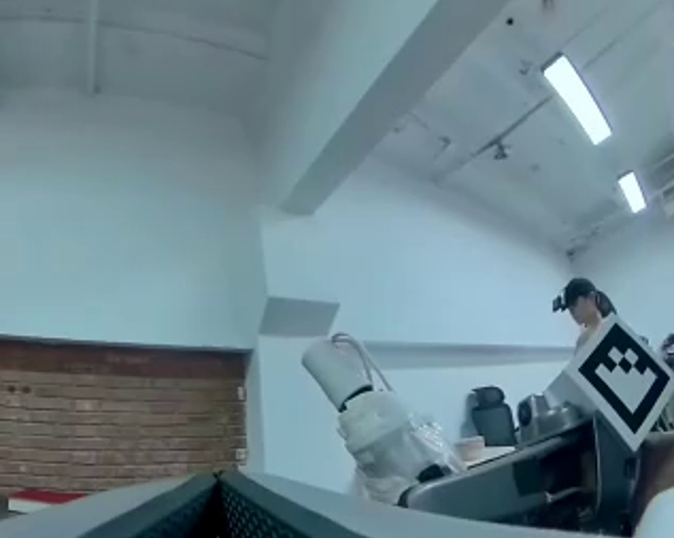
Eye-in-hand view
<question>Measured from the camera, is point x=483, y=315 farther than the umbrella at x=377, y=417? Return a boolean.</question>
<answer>true</answer>
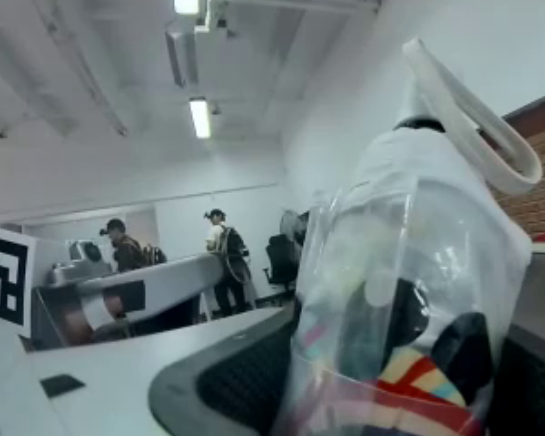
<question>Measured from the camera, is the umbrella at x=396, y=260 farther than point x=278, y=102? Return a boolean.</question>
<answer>false</answer>
